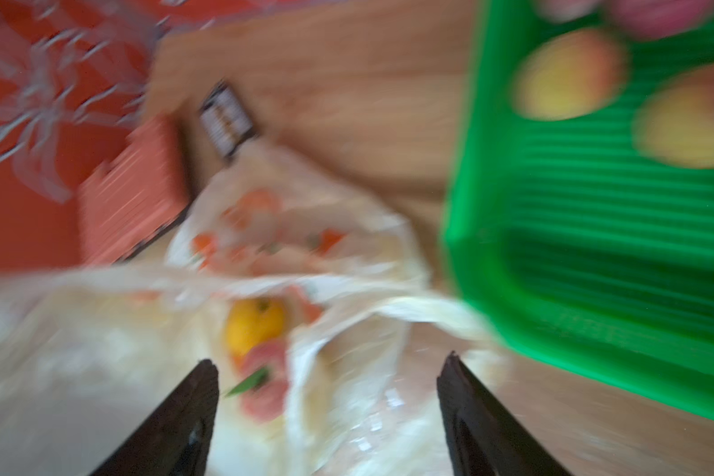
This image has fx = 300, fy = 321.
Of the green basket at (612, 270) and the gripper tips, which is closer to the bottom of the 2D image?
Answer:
The gripper tips
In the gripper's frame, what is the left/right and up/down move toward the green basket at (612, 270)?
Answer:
Right by 9.4 in / down by 2.9 in
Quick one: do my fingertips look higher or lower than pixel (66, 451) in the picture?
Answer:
Higher
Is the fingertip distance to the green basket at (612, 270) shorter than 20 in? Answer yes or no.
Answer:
Yes
